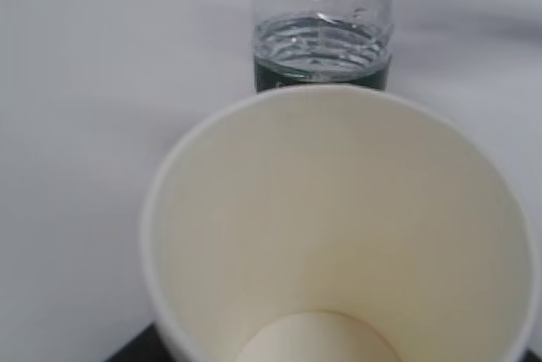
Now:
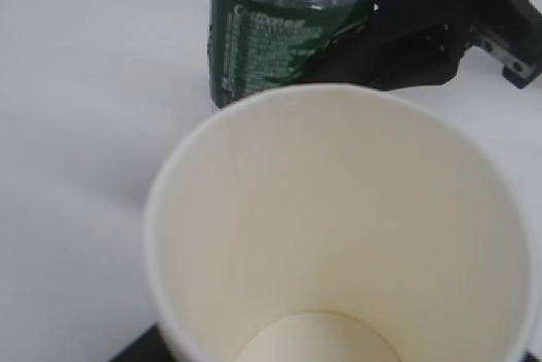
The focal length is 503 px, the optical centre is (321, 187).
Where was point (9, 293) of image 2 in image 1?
[52, 254]
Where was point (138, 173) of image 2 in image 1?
[158, 143]
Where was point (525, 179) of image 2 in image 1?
[526, 134]
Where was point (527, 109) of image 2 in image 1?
[525, 70]
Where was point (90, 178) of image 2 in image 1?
[114, 150]
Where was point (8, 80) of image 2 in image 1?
[24, 64]
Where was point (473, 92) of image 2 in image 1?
[472, 56]
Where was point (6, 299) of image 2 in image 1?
[50, 259]
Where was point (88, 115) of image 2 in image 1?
[105, 93]
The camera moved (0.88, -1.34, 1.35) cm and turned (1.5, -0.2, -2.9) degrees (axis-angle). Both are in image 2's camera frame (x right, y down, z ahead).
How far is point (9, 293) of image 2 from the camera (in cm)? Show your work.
In image 1: (52, 254)
Lens distortion: small
Without the rotation = (52, 254) rotated by (-1.5, 0.2, 2.9) degrees = (50, 254)
Parallax in x = 50 - 9 = 41 px
Pixels from centre = 50 - 321 = -271 px
Depth = (focal length · move right - pixels from centre · move ahead) / parallax = (503 · 0.88 - (-271) · 1.35) / 41 = (442.64 - (-365.85)) / 41 = 808.49 / 41 = 19.7 cm
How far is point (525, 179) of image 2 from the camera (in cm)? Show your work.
In image 1: (526, 134)
Lens distortion: small
Without the rotation = (526, 134) rotated by (-1.5, 0.2, 2.9) degrees = (530, 158)
Parallax in y = 158 - 179 = -21 px
Pixels from centre = 158 - 187 = -29 px
Depth = (focal length · move down - pixels from centre · move ahead) / parallax = (503 · (-1.34) - (-29) · 1.35) / (-21) = (-674.02 - (-39.15)) / (-21) = -634.87 / (-21) = 30.2 cm
